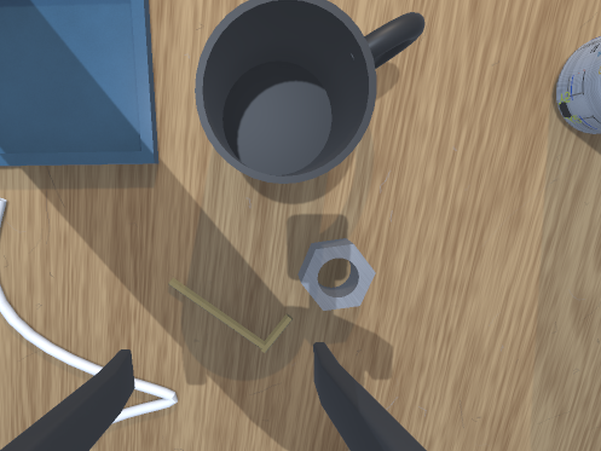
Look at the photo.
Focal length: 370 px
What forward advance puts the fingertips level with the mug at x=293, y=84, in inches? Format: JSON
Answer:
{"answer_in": 3.9}
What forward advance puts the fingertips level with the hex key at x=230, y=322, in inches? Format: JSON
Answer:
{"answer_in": 3.9}
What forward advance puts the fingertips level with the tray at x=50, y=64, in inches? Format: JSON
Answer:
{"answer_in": 4.1}
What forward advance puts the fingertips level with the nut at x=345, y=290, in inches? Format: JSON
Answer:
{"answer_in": 3.5}
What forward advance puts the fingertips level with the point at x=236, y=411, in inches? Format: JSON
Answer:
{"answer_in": 4.1}
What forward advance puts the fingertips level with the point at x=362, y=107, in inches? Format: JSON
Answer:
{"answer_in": 1.1}
